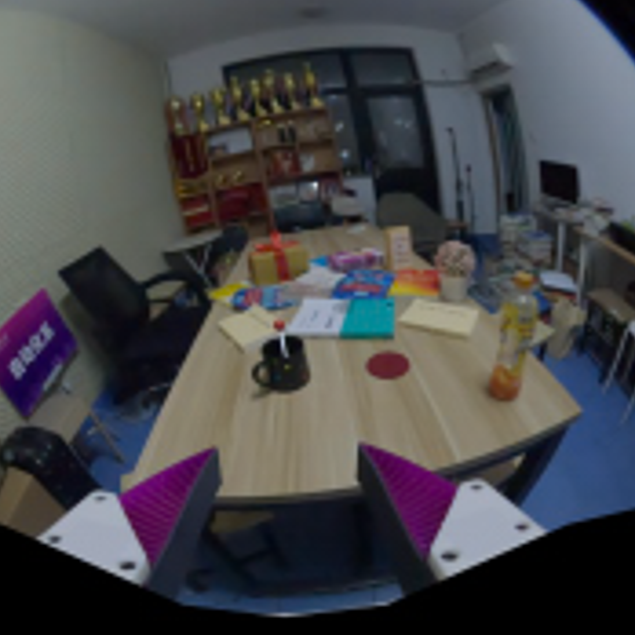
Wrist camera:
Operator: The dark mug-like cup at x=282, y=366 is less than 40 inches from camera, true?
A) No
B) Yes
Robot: B
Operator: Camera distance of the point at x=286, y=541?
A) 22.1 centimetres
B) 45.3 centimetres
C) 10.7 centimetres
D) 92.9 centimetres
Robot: D
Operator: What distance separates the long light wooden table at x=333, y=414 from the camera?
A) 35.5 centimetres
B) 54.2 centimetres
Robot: B
